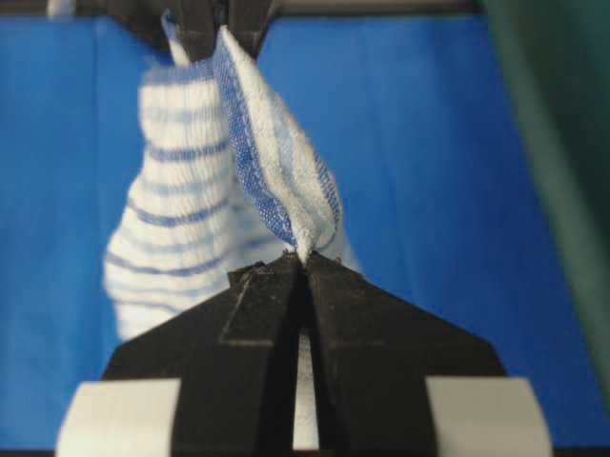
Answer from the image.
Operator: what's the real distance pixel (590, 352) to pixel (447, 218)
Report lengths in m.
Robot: Roughly 0.171 meters
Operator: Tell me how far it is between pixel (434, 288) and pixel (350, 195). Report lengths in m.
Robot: Roughly 0.118 meters
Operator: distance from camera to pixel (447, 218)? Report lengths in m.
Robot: Roughly 0.593 meters
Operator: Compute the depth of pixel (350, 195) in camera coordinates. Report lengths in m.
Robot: Roughly 0.594 meters
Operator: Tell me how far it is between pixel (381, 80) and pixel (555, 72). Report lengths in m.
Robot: Roughly 0.166 meters
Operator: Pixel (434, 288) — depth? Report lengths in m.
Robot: Roughly 0.567 meters
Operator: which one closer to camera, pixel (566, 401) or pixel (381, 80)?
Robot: Pixel (566, 401)
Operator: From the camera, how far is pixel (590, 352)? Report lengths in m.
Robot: Roughly 0.533 meters
